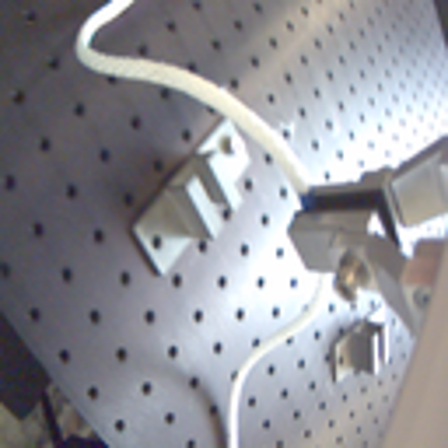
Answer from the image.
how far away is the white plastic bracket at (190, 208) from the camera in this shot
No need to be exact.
about 21 cm
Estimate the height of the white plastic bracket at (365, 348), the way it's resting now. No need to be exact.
about 3 cm
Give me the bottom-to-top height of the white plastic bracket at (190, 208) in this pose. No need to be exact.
about 3 cm
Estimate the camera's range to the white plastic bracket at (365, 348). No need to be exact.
about 32 cm
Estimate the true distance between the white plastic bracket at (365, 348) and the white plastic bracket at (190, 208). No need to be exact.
about 21 cm
